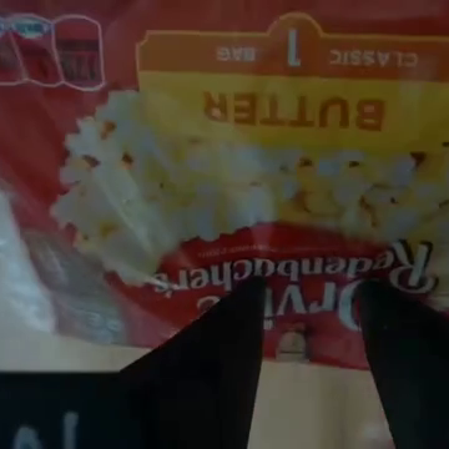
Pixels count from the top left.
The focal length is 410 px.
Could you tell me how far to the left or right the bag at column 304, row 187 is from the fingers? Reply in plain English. Around 5 millimeters to the left.
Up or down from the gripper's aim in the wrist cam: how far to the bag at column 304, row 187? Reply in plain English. You need 33 millimeters up.
